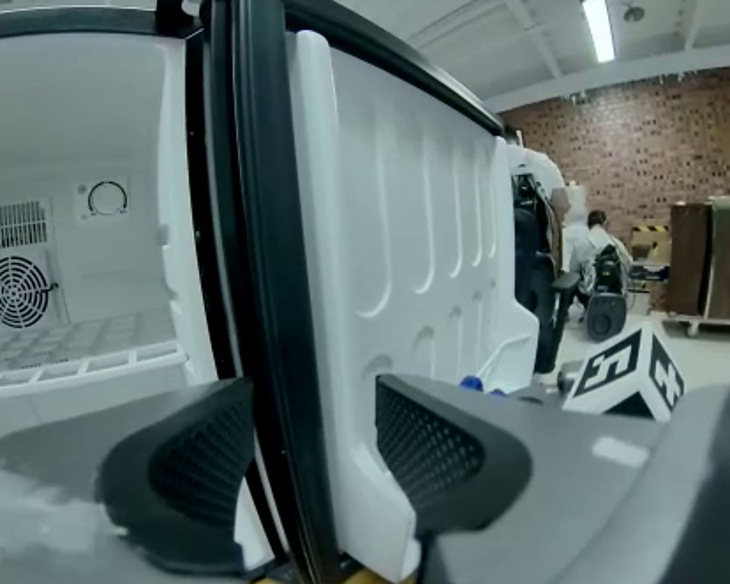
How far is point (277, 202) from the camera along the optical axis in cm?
9.6

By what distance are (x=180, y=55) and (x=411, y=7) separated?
2.662 metres

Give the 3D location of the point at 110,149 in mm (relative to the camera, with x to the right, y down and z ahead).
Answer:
(-266, -144, 174)

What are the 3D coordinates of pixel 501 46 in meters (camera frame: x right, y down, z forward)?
(1.597, -2.458, 2.017)

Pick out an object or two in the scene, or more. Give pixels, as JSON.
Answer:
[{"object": "wire shelf", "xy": [4, 359]}]

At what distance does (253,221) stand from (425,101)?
0.186 meters

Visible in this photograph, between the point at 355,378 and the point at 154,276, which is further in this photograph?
the point at 154,276

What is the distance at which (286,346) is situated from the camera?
0.111 m

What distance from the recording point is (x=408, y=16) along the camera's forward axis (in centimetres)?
160.4

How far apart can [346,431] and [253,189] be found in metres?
0.129

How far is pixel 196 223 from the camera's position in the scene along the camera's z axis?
0.383 ft

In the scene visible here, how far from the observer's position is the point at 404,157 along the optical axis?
0.561 ft

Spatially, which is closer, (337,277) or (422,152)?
(337,277)

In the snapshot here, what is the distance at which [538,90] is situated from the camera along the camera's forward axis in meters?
2.436

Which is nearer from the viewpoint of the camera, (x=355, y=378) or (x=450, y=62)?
(x=355, y=378)

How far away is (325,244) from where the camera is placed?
0.113 meters

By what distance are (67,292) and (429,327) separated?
373mm

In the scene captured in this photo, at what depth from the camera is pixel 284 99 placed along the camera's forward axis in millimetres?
87
